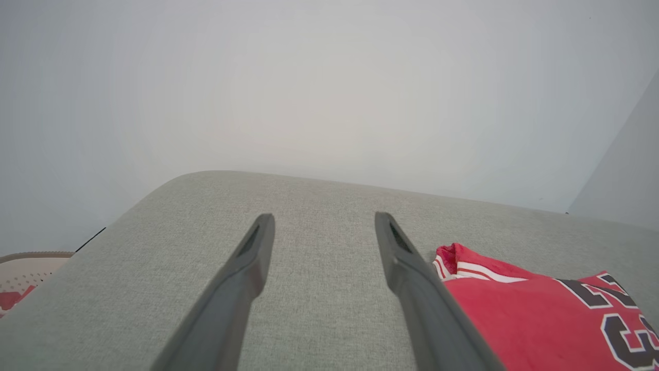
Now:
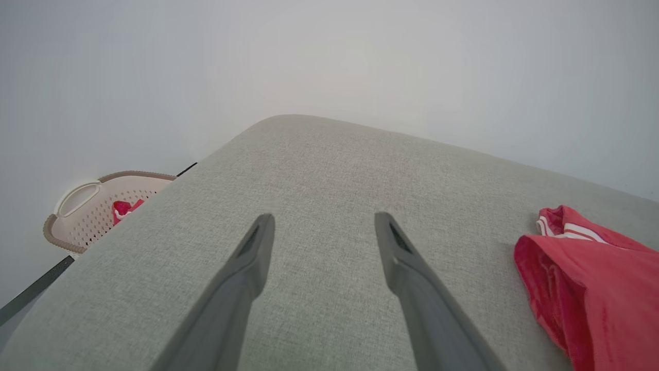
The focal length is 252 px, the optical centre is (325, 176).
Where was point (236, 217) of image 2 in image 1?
[114, 320]
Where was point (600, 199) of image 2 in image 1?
[492, 223]
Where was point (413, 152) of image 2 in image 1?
[325, 201]
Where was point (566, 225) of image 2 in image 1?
[458, 264]
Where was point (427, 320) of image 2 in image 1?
on the gripper
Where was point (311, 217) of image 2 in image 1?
hidden
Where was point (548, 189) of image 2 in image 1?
[447, 221]
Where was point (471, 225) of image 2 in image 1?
[376, 277]
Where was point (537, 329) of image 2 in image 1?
out of view
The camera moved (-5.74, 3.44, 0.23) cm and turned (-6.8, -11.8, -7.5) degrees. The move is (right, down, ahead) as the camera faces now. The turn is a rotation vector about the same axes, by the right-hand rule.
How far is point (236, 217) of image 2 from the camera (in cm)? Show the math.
Same point in image 1: (114, 320)
Lens distortion: too large to triangulate
Depth ≈ 25.1 cm
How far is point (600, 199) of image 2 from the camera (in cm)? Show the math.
Same point in image 1: (492, 223)
Lens distortion: too large to triangulate
Depth ≈ 31.0 cm
